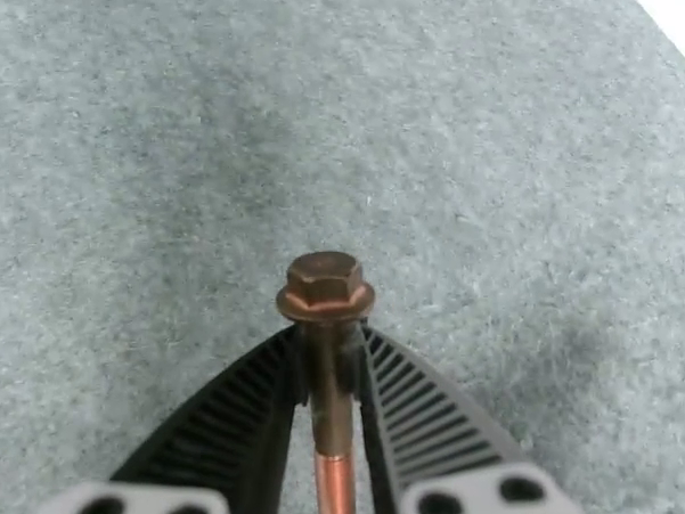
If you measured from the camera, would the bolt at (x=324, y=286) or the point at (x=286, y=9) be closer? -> the bolt at (x=324, y=286)
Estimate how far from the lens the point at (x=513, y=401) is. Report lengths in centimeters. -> roughly 30.8 cm
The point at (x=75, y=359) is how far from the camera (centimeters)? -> roughly 27.1 cm
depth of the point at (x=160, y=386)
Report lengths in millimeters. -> roughly 274 mm
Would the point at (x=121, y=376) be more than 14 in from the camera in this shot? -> no
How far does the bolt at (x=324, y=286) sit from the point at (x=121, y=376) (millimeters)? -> roughly 207 mm
